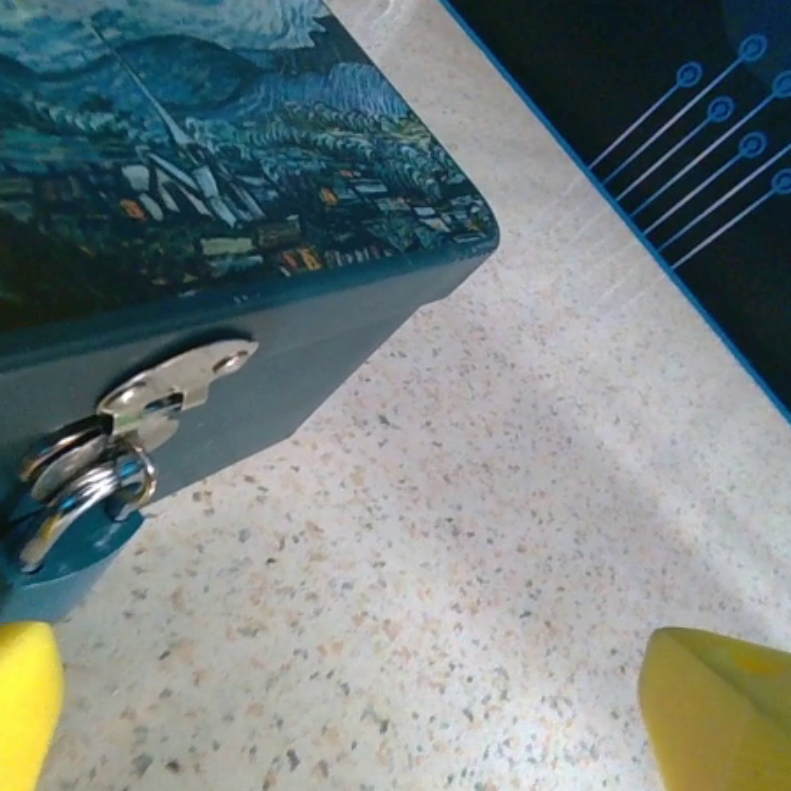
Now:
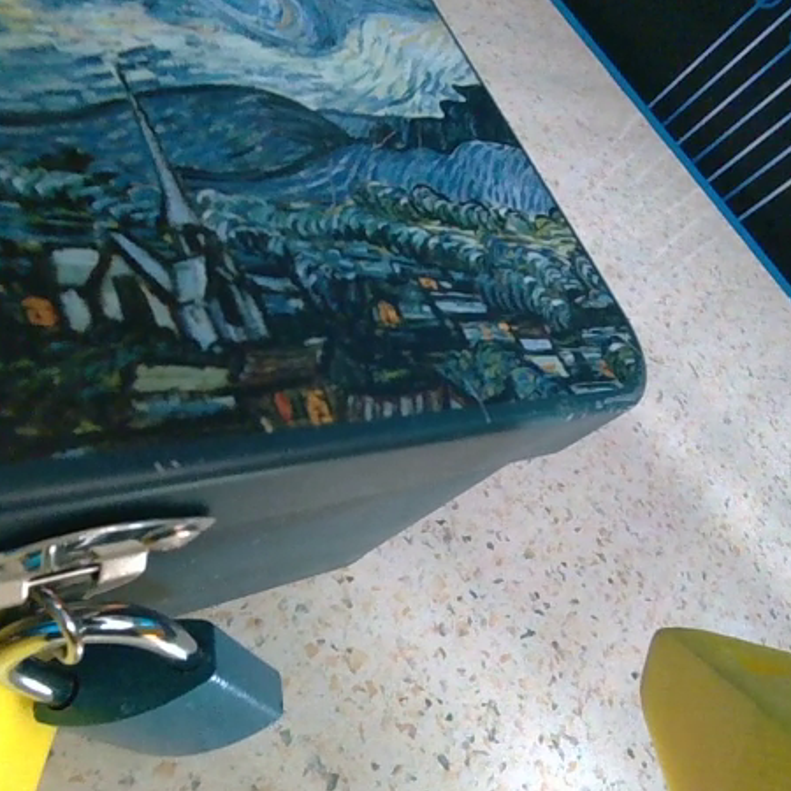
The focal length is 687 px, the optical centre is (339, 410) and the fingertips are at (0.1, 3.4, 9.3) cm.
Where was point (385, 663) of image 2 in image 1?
[416, 633]
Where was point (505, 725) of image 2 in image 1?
[513, 687]
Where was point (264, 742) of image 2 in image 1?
[329, 693]
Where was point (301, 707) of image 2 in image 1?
[354, 666]
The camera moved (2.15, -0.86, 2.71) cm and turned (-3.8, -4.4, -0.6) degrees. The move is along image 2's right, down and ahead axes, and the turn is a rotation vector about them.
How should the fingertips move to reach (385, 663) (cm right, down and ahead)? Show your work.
Same point in image 1: (416, 633)
Lens distortion: small
Corrected for the turn = (416, 633) rotated by (3.8, 4.4, 0.6) degrees = (466, 587)
Disparity in x = 466 - 385 = 81 px
Pixels from centre = 466 - 339 = 127 px
Depth = (focal length × move right - pixels from centre × move ahead) / disparity = (687 × 2.15 - 127 × 2.71) / 81 = (1477.05 - 344.17) / 81 = 1132.88 / 81 = 14.0 cm
Right of the camera = (x - centre x) × depth / focal length = (385 - 339) × 14.0 / 687 = 0.9 cm
Down from the camera = (y - centre y) × depth / focal length = (663 - 410) × 14.0 / 687 = 5.2 cm
Offset = (right, down, depth) - fingertips = (0.9, 5.2, 14.0) - (0.1, 3.4, 9.3) = (0.8, 1.8, 4.7) cm
Would closing now pinch that exact spot? no
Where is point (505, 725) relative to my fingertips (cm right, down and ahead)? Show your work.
Same point in image 1: (513, 687)
Lens distortion: small
Corrected for the turn = (513, 687) rotated by (3.8, 4.4, 0.6) degrees = (563, 643)
Disparity in y = 643 - 725 = -82 px
Pixels from centre = 643 - 410 = 233 px
Depth = (focal length × move down - pixels from centre × move ahead) / disparity = (687 × (-0.86) - 233 × 2.71) / (-82) = (-590.82 - 631.43) / (-82) = -1222.25 / (-82) = 14.9 cm
Right of the camera = (x - centre x) × depth / focal length = (505 - 339) × 14.9 / 687 = 3.6 cm
Down from the camera = (y - centre y) × depth / focal length = (725 - 410) × 14.9 / 687 = 6.8 cm
Offset = (right, down, depth) - fingertips = (3.6, 6.8, 14.9) - (0.1, 3.4, 9.3) = (3.5, 3.4, 5.6) cm
Would closing now pinch that exact spot? no
